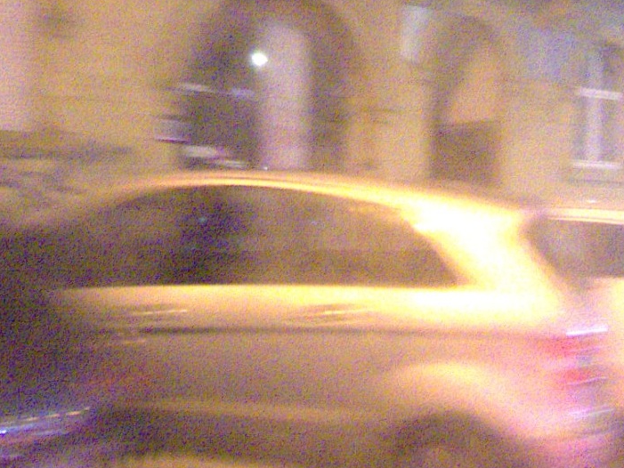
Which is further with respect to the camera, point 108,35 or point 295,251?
point 108,35

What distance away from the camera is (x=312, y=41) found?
41.1 ft

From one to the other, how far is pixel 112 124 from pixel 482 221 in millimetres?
6036

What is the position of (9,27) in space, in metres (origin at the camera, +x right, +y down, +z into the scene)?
(-3.00, -1.97, 8.60)

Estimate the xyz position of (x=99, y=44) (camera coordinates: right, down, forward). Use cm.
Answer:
(-218, -187, 889)

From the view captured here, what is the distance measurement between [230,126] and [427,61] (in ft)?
16.8

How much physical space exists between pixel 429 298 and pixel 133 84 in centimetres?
618

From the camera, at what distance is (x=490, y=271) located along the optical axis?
3676mm

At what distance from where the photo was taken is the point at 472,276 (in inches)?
144

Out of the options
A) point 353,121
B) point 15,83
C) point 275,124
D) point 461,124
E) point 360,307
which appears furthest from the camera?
point 461,124

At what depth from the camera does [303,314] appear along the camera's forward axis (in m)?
3.79

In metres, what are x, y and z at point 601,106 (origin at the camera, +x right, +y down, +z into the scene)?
(4.56, -1.95, 14.20)

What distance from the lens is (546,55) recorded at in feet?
40.8

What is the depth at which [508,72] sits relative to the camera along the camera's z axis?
1218 cm

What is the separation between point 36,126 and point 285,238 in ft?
18.4

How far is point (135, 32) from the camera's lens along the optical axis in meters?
9.09

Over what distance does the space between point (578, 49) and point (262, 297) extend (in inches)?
403

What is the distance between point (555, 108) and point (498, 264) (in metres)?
9.57

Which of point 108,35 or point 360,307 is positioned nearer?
point 360,307

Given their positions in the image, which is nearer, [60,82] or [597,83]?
[60,82]

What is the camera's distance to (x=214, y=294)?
3.93m

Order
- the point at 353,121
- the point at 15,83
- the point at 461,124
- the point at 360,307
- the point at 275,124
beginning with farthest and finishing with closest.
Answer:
the point at 461,124 → the point at 353,121 → the point at 275,124 → the point at 15,83 → the point at 360,307

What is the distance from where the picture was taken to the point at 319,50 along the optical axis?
13178 mm
